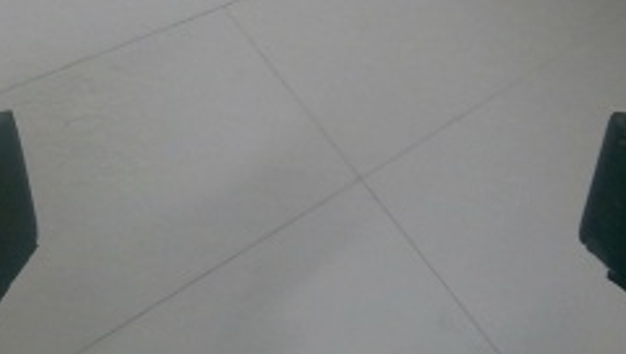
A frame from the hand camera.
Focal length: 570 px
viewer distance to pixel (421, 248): 206 millimeters.
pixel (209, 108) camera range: 210 millimeters.
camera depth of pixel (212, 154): 202 millimeters.
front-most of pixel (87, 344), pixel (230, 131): Pixel (87, 344).
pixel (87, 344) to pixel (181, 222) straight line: 48 millimeters.
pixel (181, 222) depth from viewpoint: 187 millimeters.
